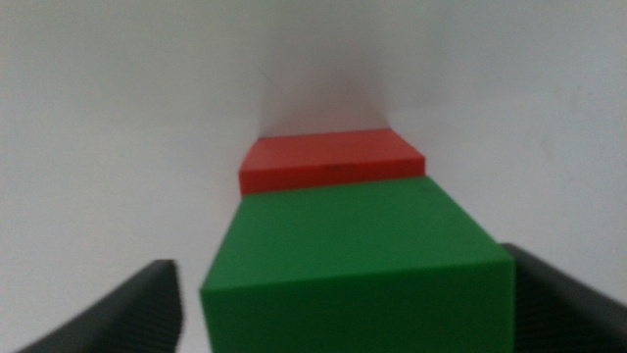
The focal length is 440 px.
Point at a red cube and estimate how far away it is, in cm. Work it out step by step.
Location: (331, 161)
Endpoints: (240, 168), (415, 149)
Span in the image = sqrt((415 - 240)**2 + (168 - 149)**2) = 176 px
True span ~ 5.4 cm
Distance = focal length * true span / span in the image = 440 * 5.4 / 176 = 13.5 cm
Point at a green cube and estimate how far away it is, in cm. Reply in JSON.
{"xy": [358, 260], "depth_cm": 8.7}
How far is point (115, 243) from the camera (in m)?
0.173
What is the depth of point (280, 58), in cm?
15.5
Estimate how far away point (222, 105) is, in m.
0.159
